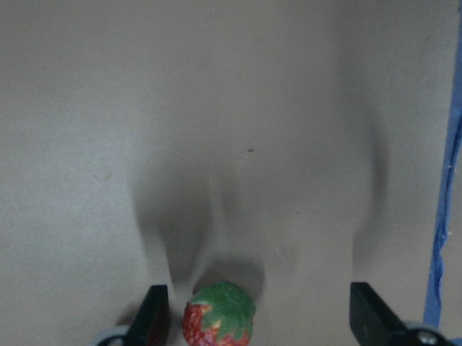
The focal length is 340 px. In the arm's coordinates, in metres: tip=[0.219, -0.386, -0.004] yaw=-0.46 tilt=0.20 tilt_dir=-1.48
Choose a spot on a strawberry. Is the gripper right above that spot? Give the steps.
Strawberry: pixel (220, 311)
Going straight down, the gripper lands at: (256, 290)
Error right in the picture: about -0.019 m
Error up in the picture: about 0.006 m (measured parallel to the ground, though from here the point appears below the landing spot)
Picture right, in the arm's axes = (cos(yaw), sin(yaw)) = (cos(-0.46), sin(-0.46)) = (0.896, -0.444)
Picture up, in the arm's axes = (-sin(yaw), cos(yaw)) = (0.444, 0.896)
Move = error right * picture right + error up * picture up = -0.019 * (0.896, -0.444) + 0.006 * (0.444, 0.896) = (-0.014, 0.014) m
Target = tip + move = (0.219, -0.386) + (-0.014, 0.014) = (0.205, -0.372) m
Distance to move = sqrt((-0.014)^2 + 0.014^2) = 0.01980 m
Lined up (within 0.02 m)? 0.01980 < 0.02, so yes
